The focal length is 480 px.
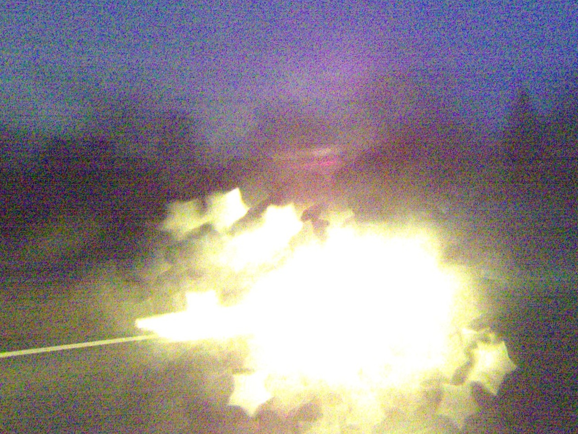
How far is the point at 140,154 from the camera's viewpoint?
39.6ft

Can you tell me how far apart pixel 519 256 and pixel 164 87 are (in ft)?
30.7

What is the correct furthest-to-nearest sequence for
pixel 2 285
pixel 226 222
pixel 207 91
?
pixel 207 91, pixel 226 222, pixel 2 285

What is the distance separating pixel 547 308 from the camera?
4603 mm

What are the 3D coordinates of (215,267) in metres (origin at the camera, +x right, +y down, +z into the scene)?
(-1.36, 0.90, 9.21)

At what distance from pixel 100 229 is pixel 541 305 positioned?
27.0ft

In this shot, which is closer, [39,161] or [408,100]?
[39,161]

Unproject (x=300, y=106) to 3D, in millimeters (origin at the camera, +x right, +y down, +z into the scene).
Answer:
(377, -3400, 15288)

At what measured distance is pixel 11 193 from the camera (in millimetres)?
9979

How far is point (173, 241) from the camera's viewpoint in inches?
394

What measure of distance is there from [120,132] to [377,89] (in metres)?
8.88

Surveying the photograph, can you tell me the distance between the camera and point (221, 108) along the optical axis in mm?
15262

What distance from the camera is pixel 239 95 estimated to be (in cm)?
1507

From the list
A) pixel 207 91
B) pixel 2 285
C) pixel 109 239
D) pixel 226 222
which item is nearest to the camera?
pixel 2 285

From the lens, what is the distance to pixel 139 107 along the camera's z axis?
1186cm

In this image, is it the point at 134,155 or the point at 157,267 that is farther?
the point at 134,155

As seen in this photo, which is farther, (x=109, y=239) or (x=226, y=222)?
(x=226, y=222)

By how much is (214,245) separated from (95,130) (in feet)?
14.4

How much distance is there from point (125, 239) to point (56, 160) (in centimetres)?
358

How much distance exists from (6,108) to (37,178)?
1.54 m

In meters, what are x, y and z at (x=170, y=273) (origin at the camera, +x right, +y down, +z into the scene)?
(-2.11, 0.97, 8.93)

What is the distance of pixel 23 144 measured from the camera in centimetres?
1063

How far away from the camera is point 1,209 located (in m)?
9.83
